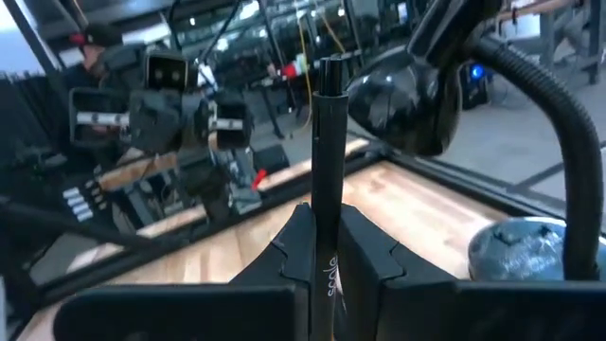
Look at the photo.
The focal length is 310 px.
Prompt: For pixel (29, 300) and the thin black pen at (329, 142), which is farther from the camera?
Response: pixel (29, 300)

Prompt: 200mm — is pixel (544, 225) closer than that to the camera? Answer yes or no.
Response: no

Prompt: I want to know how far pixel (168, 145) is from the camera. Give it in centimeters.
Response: 32.1cm

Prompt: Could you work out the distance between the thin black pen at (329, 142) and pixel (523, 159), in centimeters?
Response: 257.0cm

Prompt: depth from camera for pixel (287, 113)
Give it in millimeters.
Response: 4571mm

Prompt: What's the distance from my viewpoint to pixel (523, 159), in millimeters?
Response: 2141mm

